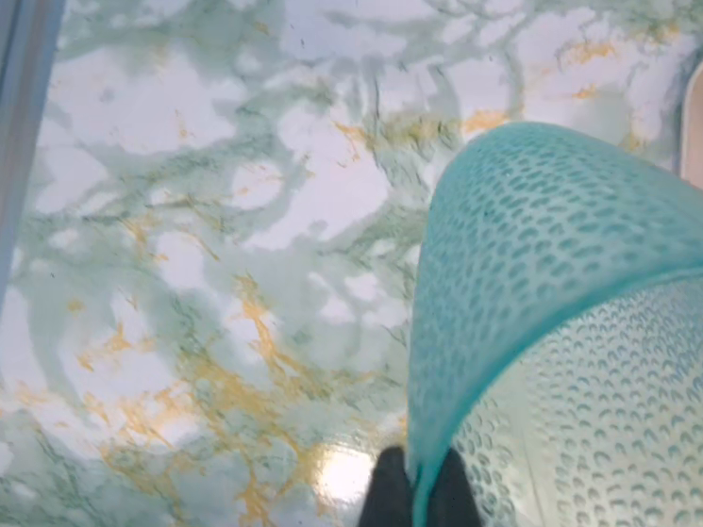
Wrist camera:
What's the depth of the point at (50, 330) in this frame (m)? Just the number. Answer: 0.393
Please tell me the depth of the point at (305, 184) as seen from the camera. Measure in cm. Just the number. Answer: 36.5
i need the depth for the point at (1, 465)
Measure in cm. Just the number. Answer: 40.1
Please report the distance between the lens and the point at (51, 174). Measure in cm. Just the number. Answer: 39.0
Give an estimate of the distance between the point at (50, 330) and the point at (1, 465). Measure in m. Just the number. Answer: 0.072
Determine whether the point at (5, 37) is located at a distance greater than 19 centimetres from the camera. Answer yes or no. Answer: Yes.
